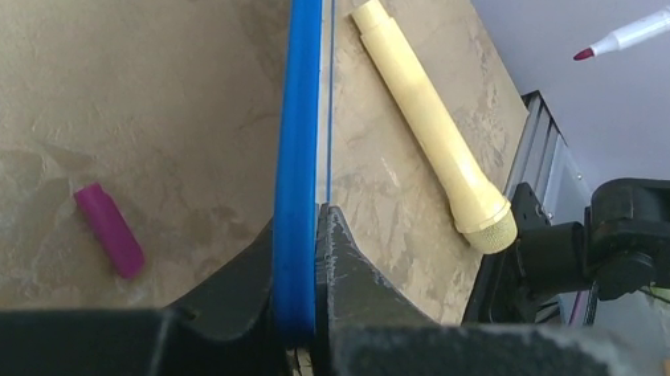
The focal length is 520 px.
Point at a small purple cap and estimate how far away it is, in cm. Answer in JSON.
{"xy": [110, 232], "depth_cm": 21.6}
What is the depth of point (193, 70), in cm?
28.6
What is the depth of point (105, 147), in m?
0.23
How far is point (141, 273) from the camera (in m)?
0.23
